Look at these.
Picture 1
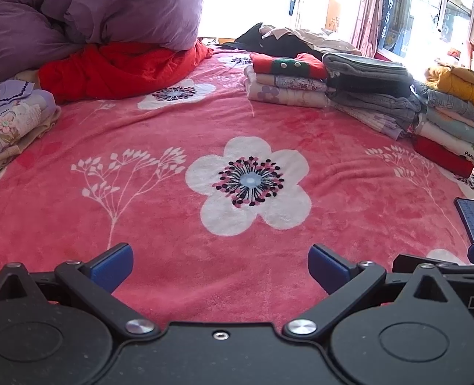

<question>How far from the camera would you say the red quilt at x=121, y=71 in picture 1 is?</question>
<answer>61.8 centimetres.</answer>
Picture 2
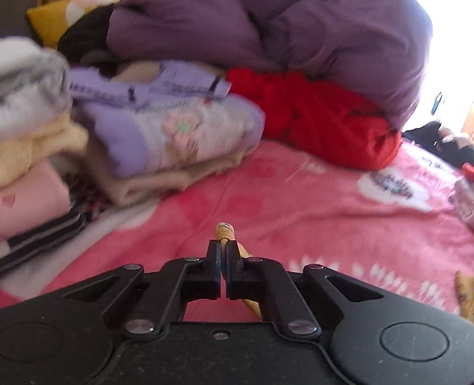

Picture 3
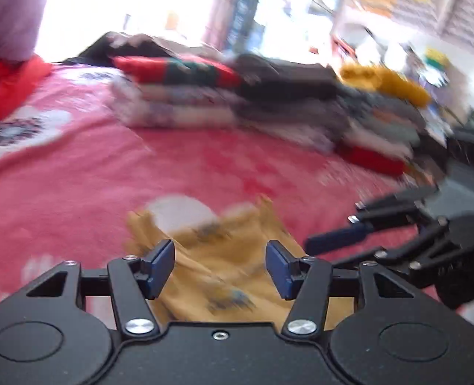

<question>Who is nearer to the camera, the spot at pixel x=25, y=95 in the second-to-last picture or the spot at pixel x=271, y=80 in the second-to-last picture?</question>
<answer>The spot at pixel x=25, y=95 in the second-to-last picture.</answer>
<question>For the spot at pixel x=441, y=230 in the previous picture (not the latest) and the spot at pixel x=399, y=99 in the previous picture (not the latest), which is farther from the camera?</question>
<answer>The spot at pixel x=399, y=99 in the previous picture (not the latest).</answer>
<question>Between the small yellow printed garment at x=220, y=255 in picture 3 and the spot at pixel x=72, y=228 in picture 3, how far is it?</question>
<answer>13.6 centimetres.</answer>
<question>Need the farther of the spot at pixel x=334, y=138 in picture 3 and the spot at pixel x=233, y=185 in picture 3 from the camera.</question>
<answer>The spot at pixel x=334, y=138 in picture 3.</answer>
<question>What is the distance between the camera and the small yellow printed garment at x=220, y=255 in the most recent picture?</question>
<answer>23.9 centimetres.</answer>
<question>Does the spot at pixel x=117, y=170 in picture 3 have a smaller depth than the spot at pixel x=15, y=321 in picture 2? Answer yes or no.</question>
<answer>No.</answer>
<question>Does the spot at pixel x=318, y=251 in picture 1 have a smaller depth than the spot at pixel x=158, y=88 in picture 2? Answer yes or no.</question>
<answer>Yes.</answer>
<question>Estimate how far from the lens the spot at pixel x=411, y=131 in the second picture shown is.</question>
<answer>106.4 centimetres.</answer>
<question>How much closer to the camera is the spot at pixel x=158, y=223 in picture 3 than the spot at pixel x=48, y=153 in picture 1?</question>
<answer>19.3 centimetres.</answer>
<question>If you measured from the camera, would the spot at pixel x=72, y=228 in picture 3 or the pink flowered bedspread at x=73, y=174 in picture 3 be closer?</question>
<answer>The spot at pixel x=72, y=228 in picture 3.</answer>
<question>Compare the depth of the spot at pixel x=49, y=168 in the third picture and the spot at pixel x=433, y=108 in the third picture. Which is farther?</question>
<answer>The spot at pixel x=433, y=108 in the third picture.</answer>
